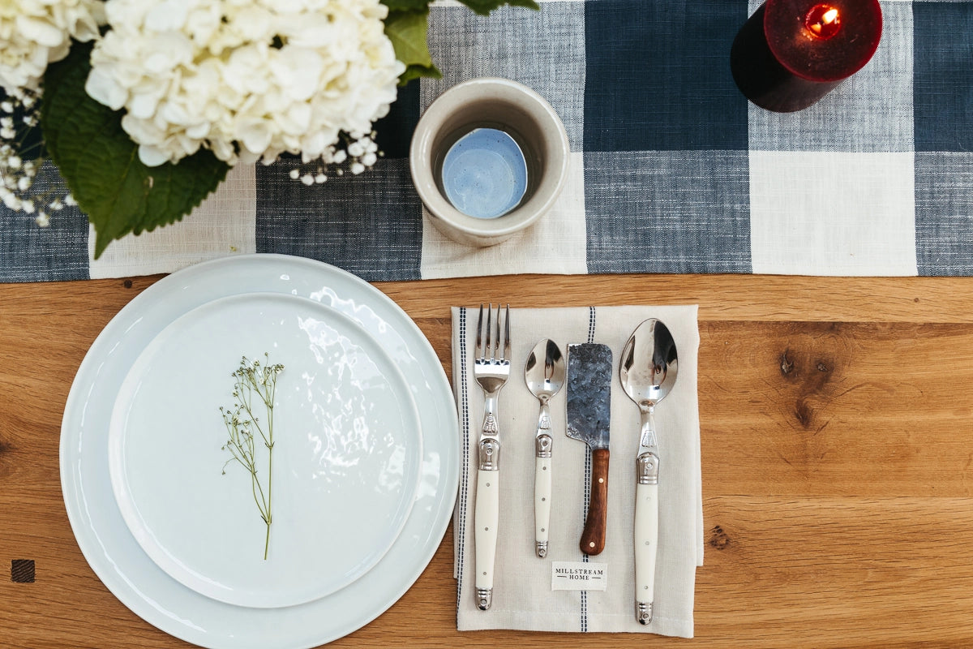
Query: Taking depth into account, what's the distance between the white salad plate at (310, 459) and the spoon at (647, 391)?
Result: approx 24.9 centimeters
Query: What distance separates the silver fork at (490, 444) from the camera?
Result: The silver fork at (490, 444) sits about 62.2 centimeters away.
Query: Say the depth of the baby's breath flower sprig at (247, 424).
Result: The depth is 62.0 centimeters.
